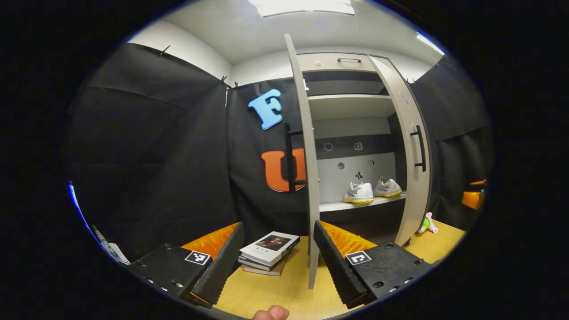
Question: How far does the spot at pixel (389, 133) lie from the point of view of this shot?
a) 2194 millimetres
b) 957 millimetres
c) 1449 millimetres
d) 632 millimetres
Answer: d

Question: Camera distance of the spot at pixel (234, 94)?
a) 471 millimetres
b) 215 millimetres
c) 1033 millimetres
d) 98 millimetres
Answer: c

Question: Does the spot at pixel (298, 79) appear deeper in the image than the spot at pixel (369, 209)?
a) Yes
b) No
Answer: b

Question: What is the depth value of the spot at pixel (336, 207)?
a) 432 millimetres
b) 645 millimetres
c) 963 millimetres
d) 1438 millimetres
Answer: a

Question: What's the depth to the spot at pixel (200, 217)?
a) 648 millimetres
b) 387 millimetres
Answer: a

